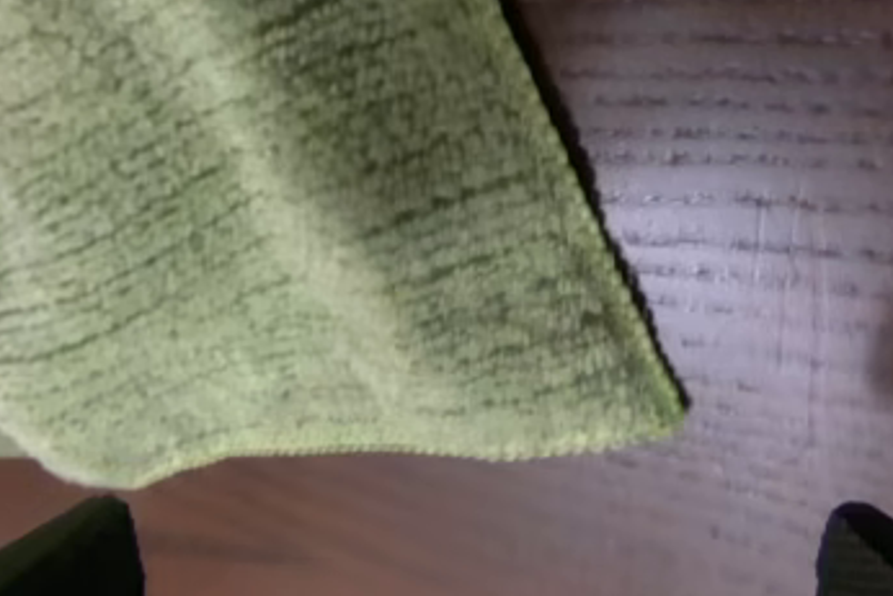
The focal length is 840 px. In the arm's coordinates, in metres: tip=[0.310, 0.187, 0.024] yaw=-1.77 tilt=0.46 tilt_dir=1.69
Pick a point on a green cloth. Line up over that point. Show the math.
Green cloth: pixel (125, 197)
Where the gripper would land: (568, 390)
Gap right in the image ≈ -0.075 m
Gap up in the image ≈ 0.016 m
Image right, in the arm's axes = (cos(yaw), sin(yaw)) = (cos(-1.77), sin(-1.77)) = (-0.198, -0.980)
Image up, in the arm's axes = (-sin(yaw), cos(yaw)) = (0.980, -0.198)
Move = gap right × image right + gap up × image up = -0.075 × (-0.198, -0.980) + 0.016 × (0.980, -0.198) = (0.031, 0.070) m
Goal = tip + move = (0.310, 0.187) + (0.031, 0.070) = (0.341, 0.257) m
Length of the move = √(0.031² + 0.070²) = 0.077 m
Lined up to begin with (within 0.02 m)? 0.077 ≥ 0.02, so no
